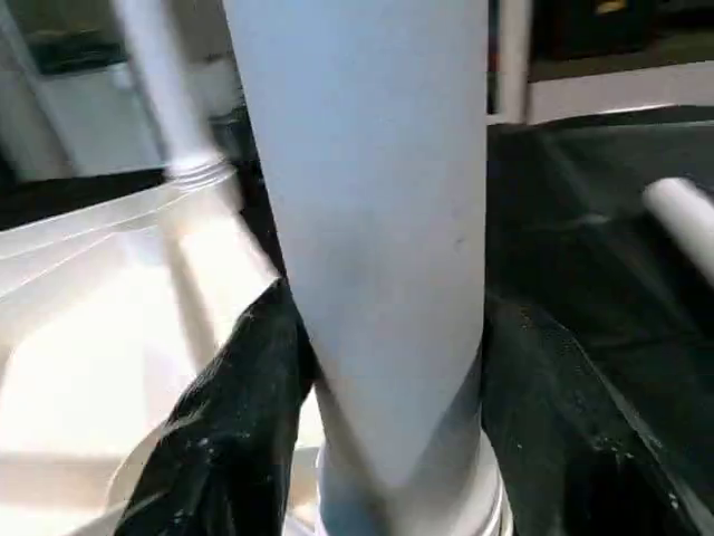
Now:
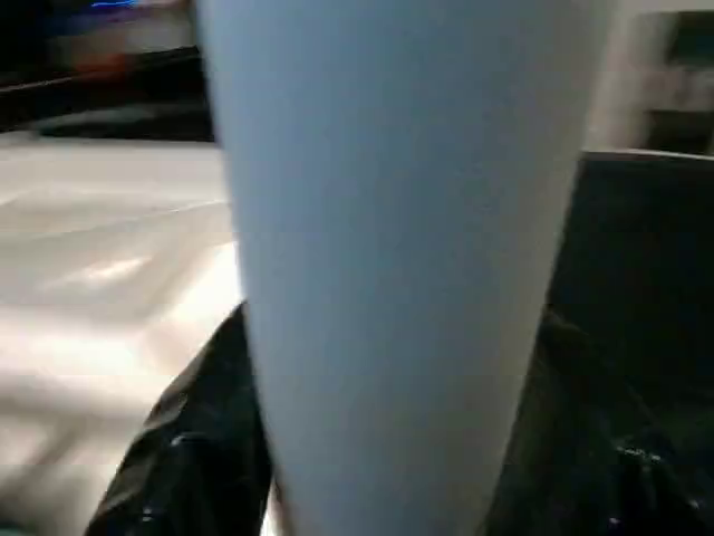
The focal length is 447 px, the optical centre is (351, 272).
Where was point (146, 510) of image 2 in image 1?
on the gripper
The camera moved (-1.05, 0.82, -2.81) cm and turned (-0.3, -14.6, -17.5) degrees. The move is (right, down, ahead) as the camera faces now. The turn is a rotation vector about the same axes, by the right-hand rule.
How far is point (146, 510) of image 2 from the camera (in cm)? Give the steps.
Match in image 1: it moves with the camera, so can't triangulate
Depth by eye ≈ 5.1 cm
